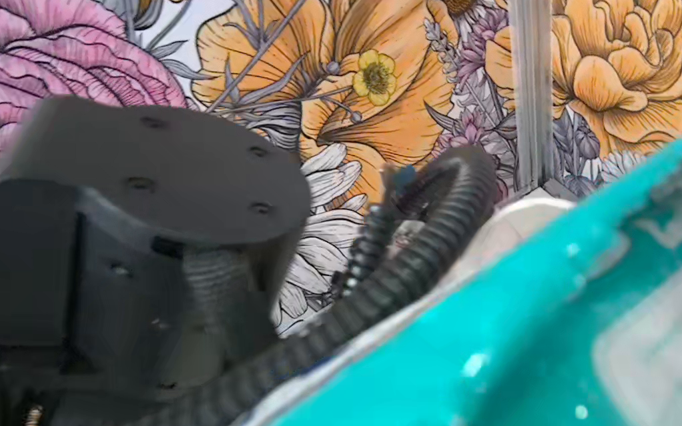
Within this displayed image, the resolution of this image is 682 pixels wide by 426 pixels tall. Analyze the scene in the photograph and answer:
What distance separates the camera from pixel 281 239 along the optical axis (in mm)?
121

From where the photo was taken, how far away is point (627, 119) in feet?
1.640

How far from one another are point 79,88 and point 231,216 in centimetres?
43.2

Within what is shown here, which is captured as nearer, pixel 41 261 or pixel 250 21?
pixel 41 261

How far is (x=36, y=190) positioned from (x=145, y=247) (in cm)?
2.2

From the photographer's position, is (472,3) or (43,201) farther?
(472,3)

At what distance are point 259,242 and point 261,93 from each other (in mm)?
445

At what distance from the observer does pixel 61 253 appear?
117mm

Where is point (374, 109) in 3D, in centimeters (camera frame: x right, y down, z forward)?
(4.7, -12.1, 59.0)

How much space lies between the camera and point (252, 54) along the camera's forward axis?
51.6 cm

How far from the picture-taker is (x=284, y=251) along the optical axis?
0.125m

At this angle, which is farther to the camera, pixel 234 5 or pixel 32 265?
pixel 234 5

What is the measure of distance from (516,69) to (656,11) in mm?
225

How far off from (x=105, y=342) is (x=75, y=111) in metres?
0.055

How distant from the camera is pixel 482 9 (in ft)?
1.864

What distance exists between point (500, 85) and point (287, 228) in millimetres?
594

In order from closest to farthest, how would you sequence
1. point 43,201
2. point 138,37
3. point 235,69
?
1. point 43,201
2. point 138,37
3. point 235,69

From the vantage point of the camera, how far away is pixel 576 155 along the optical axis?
2.076ft

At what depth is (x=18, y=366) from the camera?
0.130 metres

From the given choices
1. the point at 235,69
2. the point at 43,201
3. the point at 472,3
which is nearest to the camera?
the point at 43,201

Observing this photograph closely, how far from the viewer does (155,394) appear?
0.431 ft

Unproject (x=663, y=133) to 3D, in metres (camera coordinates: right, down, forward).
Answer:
(0.370, -0.087, 0.453)

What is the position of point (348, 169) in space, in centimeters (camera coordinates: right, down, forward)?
(1.5, -5.1, 62.1)
